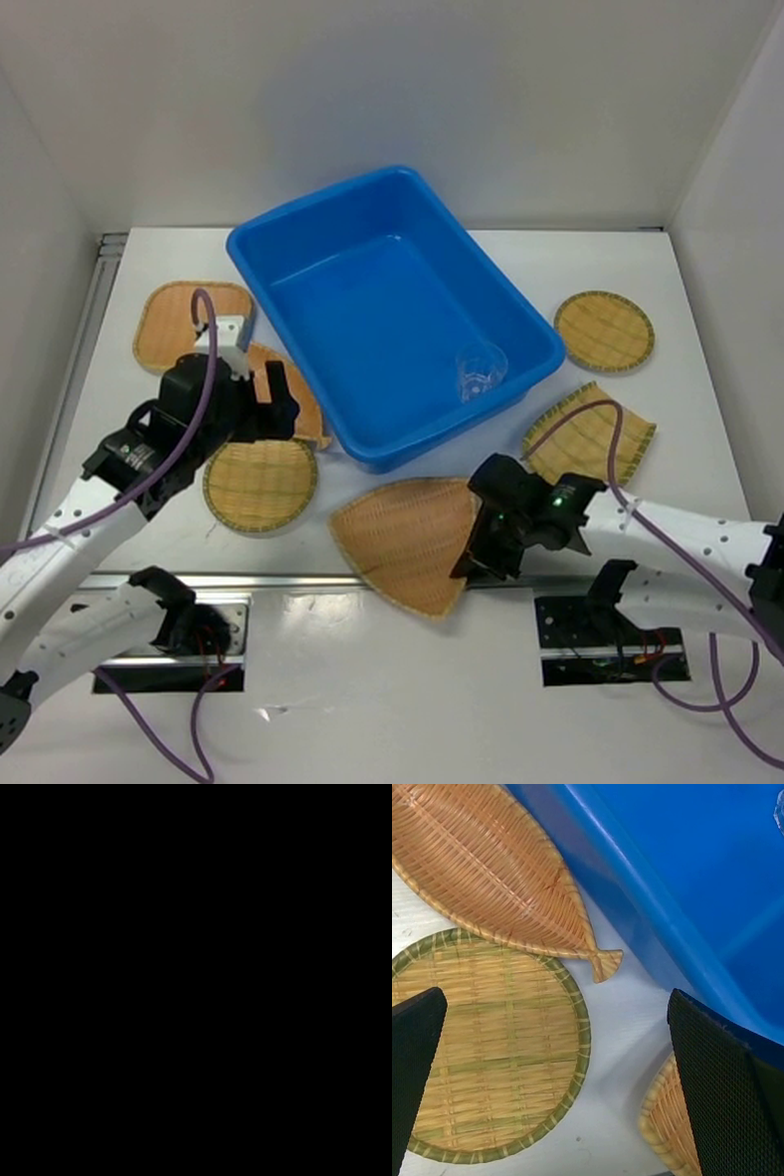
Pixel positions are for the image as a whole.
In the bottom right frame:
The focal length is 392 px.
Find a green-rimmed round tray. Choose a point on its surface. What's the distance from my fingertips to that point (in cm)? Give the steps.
Where the fingertips would meet: pixel (554, 995), depth ≈ 14.9 cm
Green-rimmed round tray: pixel (492, 1049), depth ≈ 30.8 cm
Ahead = object depth − fingertip depth = 30.8 − 14.9 = 15.9 cm
Right of the fingertips ≈ -5.5 cm
Down from the fingertips ≈ 6.0 cm
Total distance = √(ahead² + right² + down²) = √(15.9² + (-5.5)² + 6.0²) = 17.9 cm
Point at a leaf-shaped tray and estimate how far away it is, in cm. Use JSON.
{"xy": [466, 849], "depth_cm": 31.9}
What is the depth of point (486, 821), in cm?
32.0
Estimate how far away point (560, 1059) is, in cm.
31.2
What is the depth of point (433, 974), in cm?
29.8
